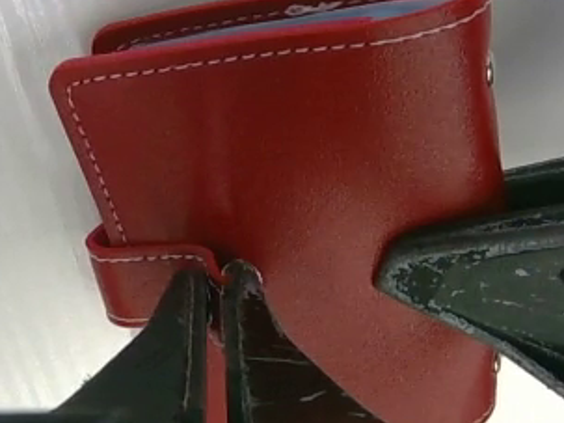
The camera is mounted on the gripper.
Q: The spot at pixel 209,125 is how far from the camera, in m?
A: about 0.130 m
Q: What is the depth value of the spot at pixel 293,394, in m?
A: about 0.085 m
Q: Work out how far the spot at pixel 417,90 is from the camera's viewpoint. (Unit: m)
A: about 0.127 m
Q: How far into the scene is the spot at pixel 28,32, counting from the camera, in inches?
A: about 5.4 in
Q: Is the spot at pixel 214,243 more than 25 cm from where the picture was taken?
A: no
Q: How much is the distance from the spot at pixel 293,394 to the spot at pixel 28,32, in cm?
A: about 9.1 cm
